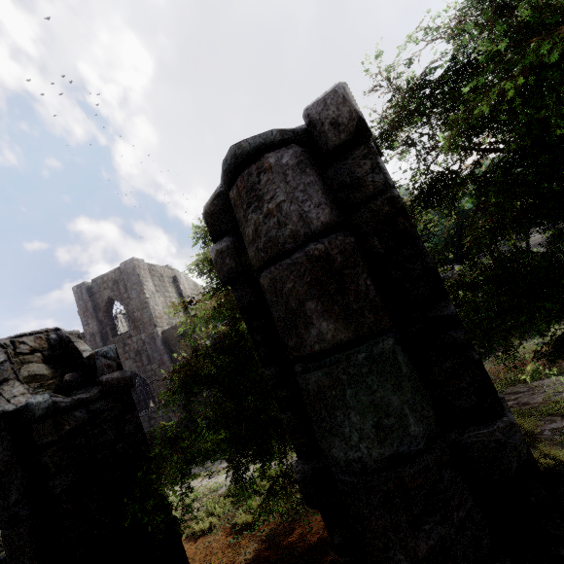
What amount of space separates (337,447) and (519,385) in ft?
40.1

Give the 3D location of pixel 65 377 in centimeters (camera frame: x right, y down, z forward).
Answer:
(-333, 147, 477)

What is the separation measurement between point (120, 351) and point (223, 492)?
51.7ft

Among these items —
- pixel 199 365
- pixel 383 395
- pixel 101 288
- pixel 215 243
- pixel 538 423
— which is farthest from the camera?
pixel 101 288

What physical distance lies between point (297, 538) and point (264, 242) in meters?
8.48

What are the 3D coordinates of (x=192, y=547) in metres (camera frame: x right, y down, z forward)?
(-2.55, 7.55, 8.59)

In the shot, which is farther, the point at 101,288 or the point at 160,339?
the point at 101,288

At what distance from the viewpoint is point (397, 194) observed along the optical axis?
1.80 m

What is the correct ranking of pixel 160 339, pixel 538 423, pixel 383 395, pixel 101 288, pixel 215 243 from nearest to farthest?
pixel 383 395, pixel 215 243, pixel 538 423, pixel 160 339, pixel 101 288

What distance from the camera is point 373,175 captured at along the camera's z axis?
1.83 m

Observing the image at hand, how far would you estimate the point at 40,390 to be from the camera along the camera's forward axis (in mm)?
4538

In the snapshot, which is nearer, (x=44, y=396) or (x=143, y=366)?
(x=44, y=396)

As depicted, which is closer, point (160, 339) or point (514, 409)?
point (514, 409)

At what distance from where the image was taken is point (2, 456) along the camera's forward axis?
3.66 m

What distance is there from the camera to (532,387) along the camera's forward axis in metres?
10.0

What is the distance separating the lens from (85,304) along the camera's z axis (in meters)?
24.0

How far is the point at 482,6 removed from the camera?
3088 mm

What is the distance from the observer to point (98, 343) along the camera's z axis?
23.4 meters

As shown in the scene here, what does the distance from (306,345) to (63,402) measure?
3993 mm

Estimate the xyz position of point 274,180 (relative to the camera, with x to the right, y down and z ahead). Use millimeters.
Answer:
(-41, -585, 1814)

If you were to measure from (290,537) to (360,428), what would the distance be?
8095 millimetres

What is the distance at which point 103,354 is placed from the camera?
4859mm

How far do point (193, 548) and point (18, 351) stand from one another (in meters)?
7.61
